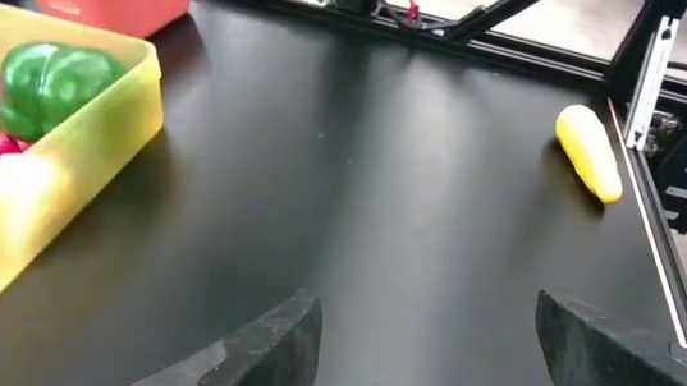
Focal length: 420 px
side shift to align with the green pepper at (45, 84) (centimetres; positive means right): -24.2
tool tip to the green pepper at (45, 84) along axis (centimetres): 19.2
